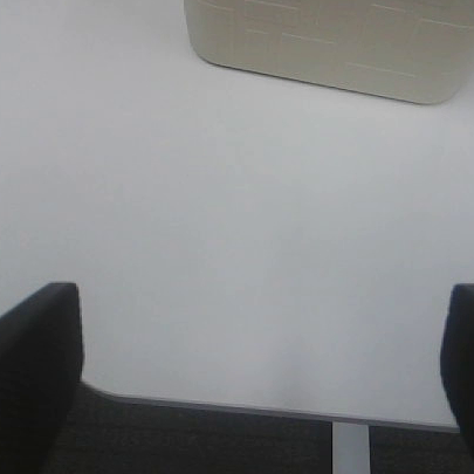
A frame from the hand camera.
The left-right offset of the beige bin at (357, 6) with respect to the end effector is 55 mm right.
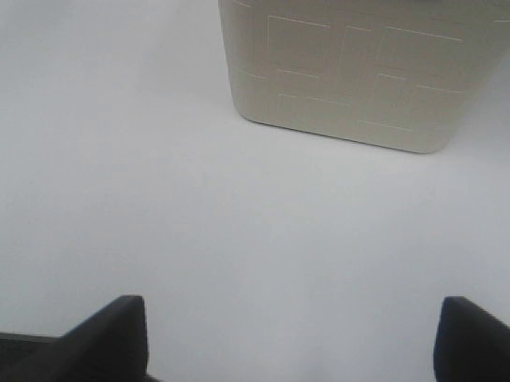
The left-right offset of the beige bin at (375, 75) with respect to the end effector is 61 mm right.
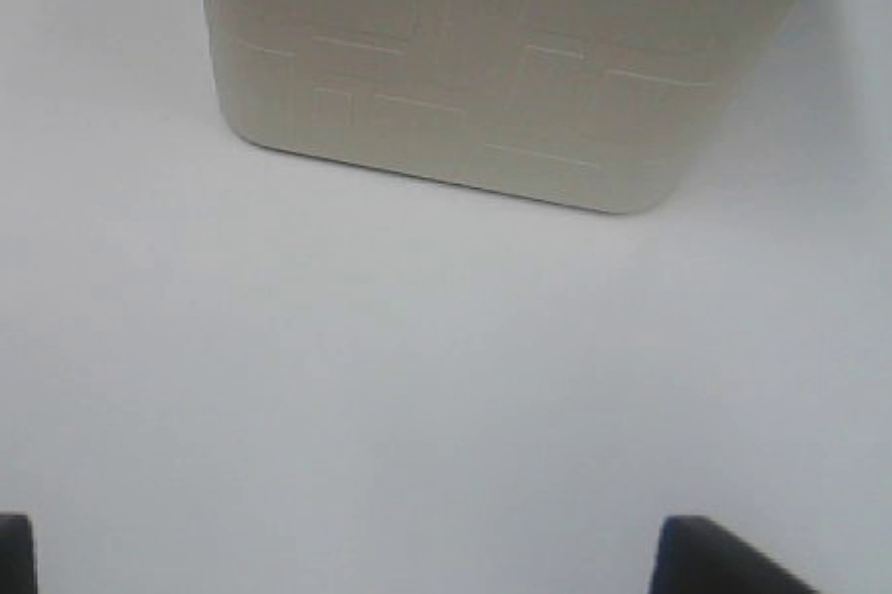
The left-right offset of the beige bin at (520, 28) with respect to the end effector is 59 mm right.
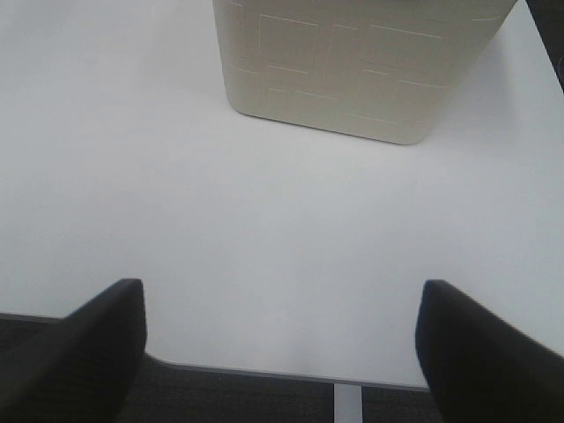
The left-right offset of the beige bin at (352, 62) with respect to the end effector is 54 mm right.
